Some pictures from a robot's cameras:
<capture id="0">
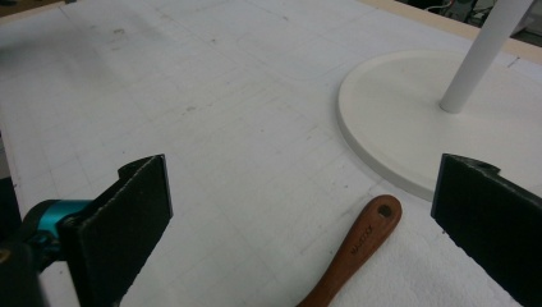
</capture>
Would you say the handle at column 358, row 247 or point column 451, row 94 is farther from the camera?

Point column 451, row 94 lies farther out.

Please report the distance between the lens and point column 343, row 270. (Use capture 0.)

Around 16.6 cm.

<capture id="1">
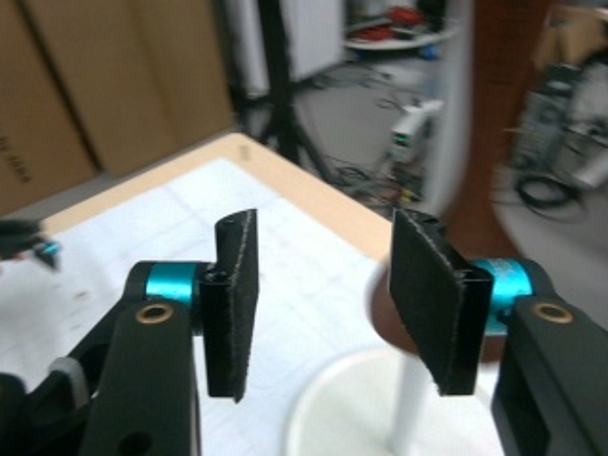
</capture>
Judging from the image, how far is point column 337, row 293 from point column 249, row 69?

Looks like 185.1 cm.

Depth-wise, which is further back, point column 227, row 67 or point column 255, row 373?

Looks like point column 227, row 67.

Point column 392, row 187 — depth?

It's roughly 169.9 cm from the lens.

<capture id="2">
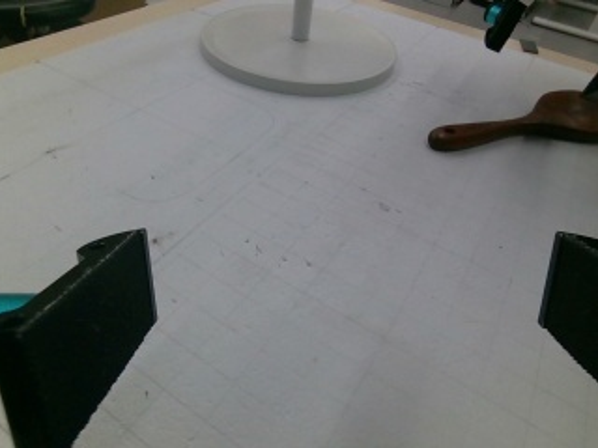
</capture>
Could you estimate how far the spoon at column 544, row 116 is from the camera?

37.7 cm or so.

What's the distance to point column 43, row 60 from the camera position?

The depth is 38.5 cm.

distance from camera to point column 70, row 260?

The depth is 21.9 cm.

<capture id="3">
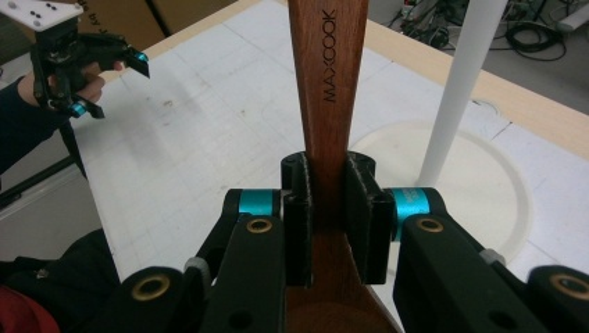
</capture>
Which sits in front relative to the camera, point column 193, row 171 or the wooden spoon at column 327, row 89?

The wooden spoon at column 327, row 89.

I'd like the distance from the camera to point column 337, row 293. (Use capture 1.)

Approximately 52.2 cm.

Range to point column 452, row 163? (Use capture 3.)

34.3 cm or so.

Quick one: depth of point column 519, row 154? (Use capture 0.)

It's roughly 21.2 cm from the lens.

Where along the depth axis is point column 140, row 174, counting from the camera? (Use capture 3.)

45.4 cm or so.

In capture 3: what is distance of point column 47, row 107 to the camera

38.2 cm or so.

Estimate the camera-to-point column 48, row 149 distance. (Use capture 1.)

About 178.2 cm.

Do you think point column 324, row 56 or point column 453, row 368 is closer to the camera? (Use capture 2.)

It's point column 453, row 368.

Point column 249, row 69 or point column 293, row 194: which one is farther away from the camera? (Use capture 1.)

Farther: point column 249, row 69

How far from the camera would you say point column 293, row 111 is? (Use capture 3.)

Its depth is about 46.9 cm.

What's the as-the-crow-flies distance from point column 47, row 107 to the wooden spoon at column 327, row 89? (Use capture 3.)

They're about 44.1 cm apart.

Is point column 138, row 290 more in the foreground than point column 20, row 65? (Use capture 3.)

Yes

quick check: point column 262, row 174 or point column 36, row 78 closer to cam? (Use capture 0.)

Point column 262, row 174 is nearer the lens.

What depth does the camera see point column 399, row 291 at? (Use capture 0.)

The depth is 16.7 cm.

